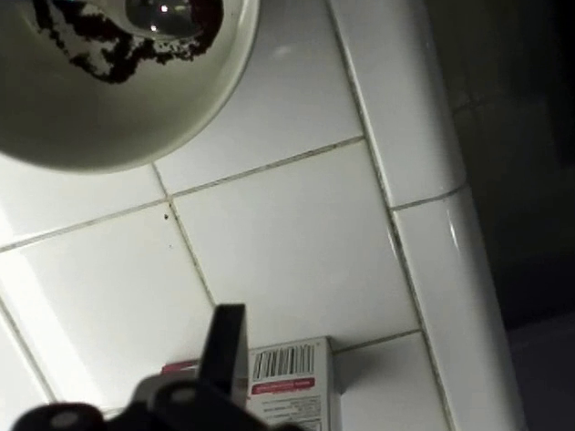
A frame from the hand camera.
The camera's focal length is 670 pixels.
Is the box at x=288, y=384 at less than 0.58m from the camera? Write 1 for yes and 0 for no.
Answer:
1
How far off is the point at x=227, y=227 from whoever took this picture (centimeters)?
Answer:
approx. 34.2cm
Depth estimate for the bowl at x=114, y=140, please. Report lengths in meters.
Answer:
approx. 0.283m
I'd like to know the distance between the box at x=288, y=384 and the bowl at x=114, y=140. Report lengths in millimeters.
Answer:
approx. 142mm
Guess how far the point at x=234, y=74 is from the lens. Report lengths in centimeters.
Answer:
approx. 25.2cm
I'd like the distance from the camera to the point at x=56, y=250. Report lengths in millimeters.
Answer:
approx. 353mm
